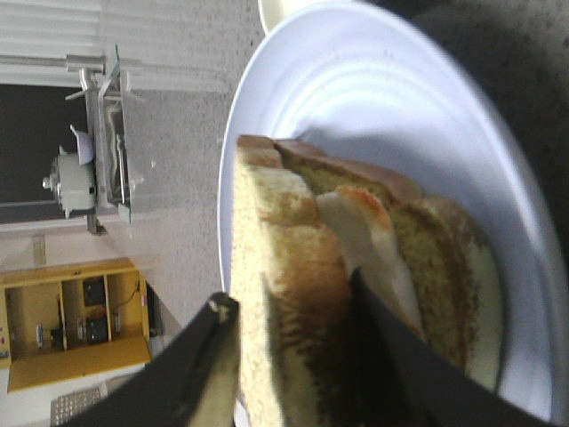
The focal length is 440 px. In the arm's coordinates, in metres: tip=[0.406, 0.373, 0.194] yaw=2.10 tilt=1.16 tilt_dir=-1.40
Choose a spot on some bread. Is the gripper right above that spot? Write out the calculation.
Bread: at (268, 268)
Going straight down, the gripper lands at: (292, 323)
Offset right in the image: about 0.007 m, after correcting for the viewing angle (in raw pixels, the point is left of the landing spot)
Offset up in the image: about 0.017 m
Image right, in the arm's axes = (cos(yaw), sin(yaw)) = (cos(2.10), sin(2.10)) = (-0.505, 0.863)
Image up, in the arm's axes = (-sin(yaw), cos(yaw)) = (-0.863, -0.505)
Move = offset right * image right + offset up * image up = 0.007 * (-0.505, 0.863) + 0.017 * (-0.863, -0.505) = (-0.018, -0.003) m
Goal = tip + move = (0.406, 0.373) + (-0.018, -0.003) = (0.388, 0.370) m
Length of the move = sqrt((-0.018)^2 + (-0.003)^2) = 0.018 m
Lined up (within 0.02 m)? 0.018 < 0.02, so yes
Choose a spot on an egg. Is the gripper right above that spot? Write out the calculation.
Egg: at (360, 223)
Going straight down, the gripper lands at: (292, 323)
Offset right in the image: about -0.007 m, after correcting for the viewing angle (in raw pixels, the point is right of the landing spot)
Offset up in the image: about 0.025 m
Image right, in the arm's axes = (cos(yaw), sin(yaw)) = (cos(2.10), sin(2.10)) = (-0.505, 0.863)
Image up, in the arm's axes = (-sin(yaw), cos(yaw)) = (-0.863, -0.505)
Move = offset right * image right + offset up * image up = -0.007 * (-0.505, 0.863) + 0.025 * (-0.863, -0.505) = (-0.018, -0.019) m
Goal = tip + move = (0.406, 0.373) + (-0.018, -0.019) = (0.388, 0.354) m
Length of the move = sqrt((-0.018)^2 + (-0.019)^2) = 0.026 m
Lined up (within 0.02 m)? 0.026 >= 0.02, so no
